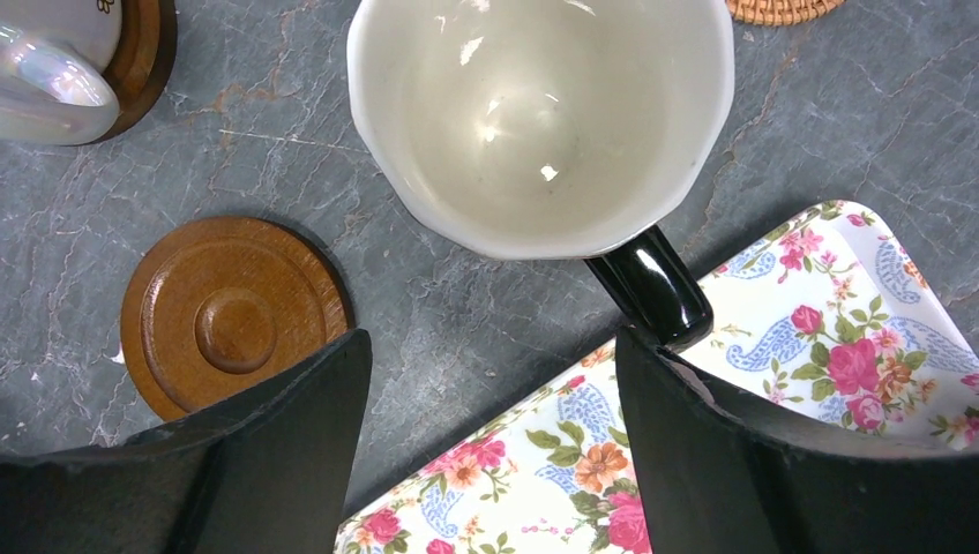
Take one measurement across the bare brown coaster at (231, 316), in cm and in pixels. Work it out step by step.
Physical size ~ 10.7 cm
Edges: (122, 350), (323, 255)
Size in the image = sqrt((323 - 122)**2 + (350 - 255)**2) = 222 px
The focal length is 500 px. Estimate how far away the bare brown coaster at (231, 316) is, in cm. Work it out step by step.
Distance from the camera = focal length * physical size / size in the image = 500 * 10.7 / 222 = 24.1 cm
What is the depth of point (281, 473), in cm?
8.7
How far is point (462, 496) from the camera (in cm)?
23.9
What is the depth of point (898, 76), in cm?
21.8
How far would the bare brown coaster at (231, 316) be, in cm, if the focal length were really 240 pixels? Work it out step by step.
Distance from the camera = focal length * physical size / size in the image = 240 * 10.7 / 222 = 11.6 cm
